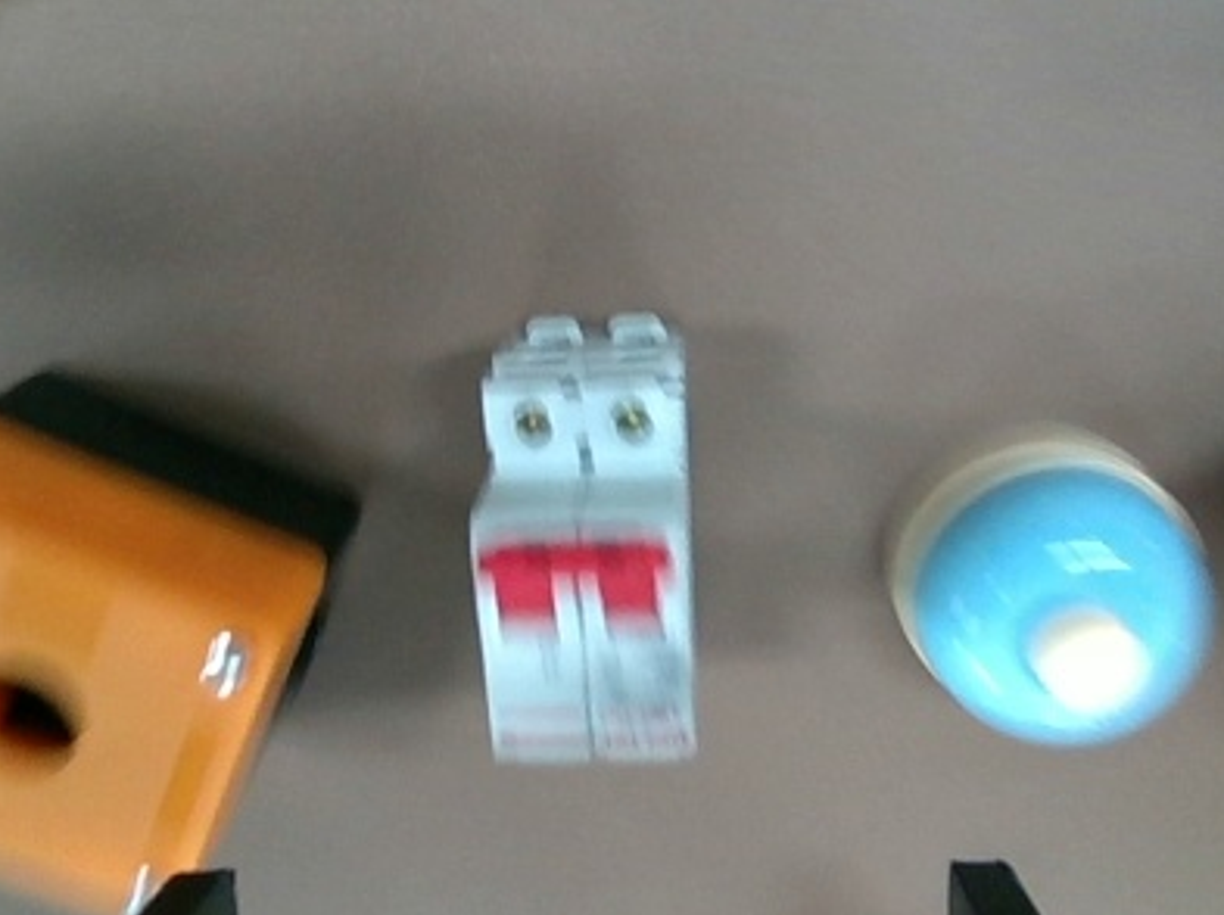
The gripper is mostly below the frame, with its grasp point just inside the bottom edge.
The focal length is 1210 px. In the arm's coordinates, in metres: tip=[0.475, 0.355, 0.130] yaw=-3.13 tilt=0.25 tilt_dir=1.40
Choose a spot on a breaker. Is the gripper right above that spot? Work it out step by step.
Breaker: at (587, 583)
Spot straight below the gripper: (620, 697)
Gap right in the image ≈ -0.005 m
Gap up in the image ≈ 0.023 m
Image right, in the arm's axes = (cos(yaw), sin(yaw)) = (cos(-3.13), sin(-3.13)) = (-1.000, -0.012)
Image up, in the arm's axes = (-sin(yaw), cos(yaw)) = (0.012, -1.000)
Move = gap right · image right + gap up · image up = -0.005 · (-1.000, -0.012) + 0.023 · (0.012, -1.000) = (0.005, -0.023) m
New position = tip + move = (0.475, 0.355) + (0.005, -0.023) = (0.480, 0.332) m
Length of the move = √(0.005² + (-0.023)²) = 0.024 m
Lined up (within 0.02 m)? 0.024 ≥ 0.02, so no
